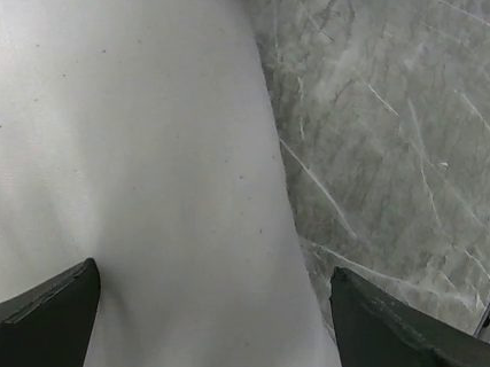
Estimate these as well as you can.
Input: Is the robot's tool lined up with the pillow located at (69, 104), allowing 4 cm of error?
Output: No
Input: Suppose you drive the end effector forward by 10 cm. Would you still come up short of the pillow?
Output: No
